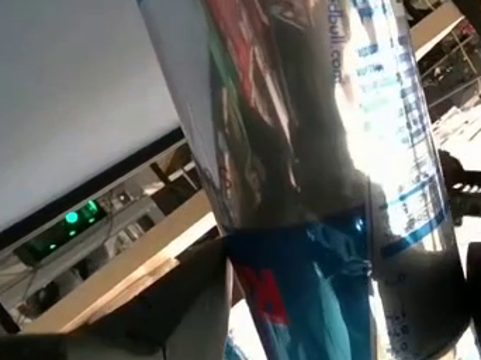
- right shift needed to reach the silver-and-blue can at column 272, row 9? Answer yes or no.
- No.
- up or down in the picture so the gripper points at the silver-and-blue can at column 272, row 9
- Up.
